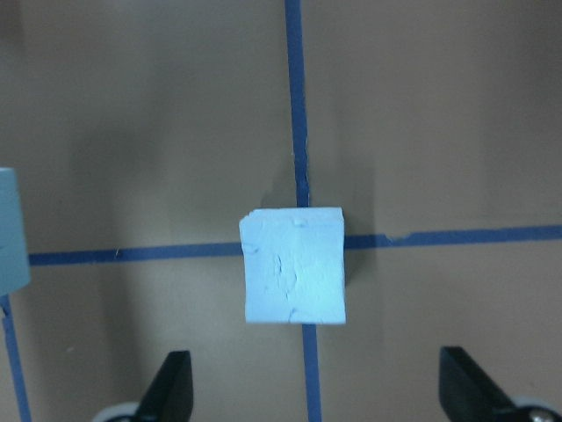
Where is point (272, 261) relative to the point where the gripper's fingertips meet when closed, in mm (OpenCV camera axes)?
(-18, -29, 71)

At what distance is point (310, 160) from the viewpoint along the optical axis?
277 millimetres

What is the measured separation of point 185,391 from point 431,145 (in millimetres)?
210

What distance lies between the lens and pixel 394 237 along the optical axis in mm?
279

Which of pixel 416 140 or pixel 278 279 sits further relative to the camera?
pixel 416 140

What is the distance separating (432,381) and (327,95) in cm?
21.4

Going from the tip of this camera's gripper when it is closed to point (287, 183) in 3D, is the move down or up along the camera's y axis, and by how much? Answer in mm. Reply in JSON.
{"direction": "up", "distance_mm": 77}

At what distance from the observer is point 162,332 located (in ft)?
1.014

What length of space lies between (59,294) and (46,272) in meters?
0.020

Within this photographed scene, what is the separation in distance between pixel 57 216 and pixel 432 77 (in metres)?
0.281

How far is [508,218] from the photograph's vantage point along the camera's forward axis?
0.880ft

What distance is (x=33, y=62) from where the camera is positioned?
28.8 cm

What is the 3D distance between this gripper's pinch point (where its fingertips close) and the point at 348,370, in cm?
15.4

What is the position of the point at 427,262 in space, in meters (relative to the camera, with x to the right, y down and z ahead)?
(0.098, 0.035, 0.279)

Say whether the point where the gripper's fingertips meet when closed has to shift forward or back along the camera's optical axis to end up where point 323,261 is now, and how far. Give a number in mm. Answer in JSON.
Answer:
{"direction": "forward", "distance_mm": 68}

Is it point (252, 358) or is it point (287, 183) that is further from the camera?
point (252, 358)

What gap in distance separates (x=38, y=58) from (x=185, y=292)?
0.644ft

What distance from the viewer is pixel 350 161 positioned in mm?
274

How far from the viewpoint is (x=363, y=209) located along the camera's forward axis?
27.8 cm

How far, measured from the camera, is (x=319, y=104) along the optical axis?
27.1cm

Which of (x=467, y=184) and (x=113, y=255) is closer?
(x=467, y=184)

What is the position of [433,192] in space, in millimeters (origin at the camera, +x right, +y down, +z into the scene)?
(100, -12, 271)

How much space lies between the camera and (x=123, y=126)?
11.33 inches

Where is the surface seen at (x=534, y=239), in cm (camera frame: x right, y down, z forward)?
(16.6, 1.9, 26.9)

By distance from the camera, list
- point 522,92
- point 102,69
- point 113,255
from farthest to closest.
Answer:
1. point 113,255
2. point 102,69
3. point 522,92

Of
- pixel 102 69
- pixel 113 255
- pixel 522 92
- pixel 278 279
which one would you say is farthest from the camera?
pixel 113 255

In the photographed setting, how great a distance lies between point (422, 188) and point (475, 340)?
0.114m
